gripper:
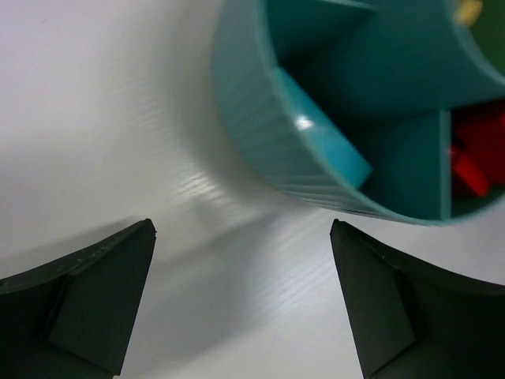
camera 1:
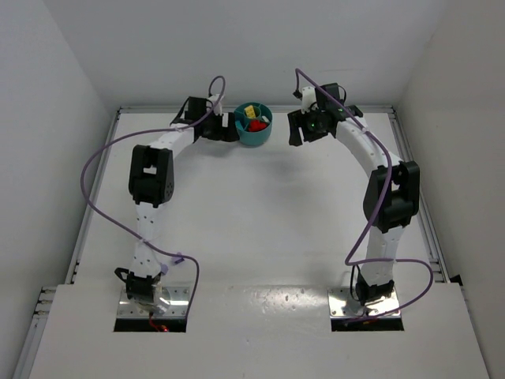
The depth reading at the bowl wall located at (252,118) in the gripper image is eleven centimetres.
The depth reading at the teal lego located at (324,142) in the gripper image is thirteen centimetres.
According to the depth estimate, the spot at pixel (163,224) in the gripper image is seventeen centimetres from the camera.
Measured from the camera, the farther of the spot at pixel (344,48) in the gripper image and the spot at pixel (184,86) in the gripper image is the spot at pixel (184,86) in the gripper image.
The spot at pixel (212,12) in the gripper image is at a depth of eighteen centimetres.
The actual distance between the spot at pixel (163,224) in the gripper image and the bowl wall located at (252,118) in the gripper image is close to nine centimetres.
